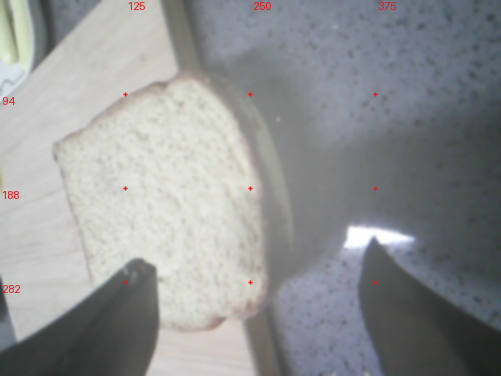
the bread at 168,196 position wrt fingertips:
3.9 centimeters left, 0.2 centimeters up, 6.3 centimeters forward.
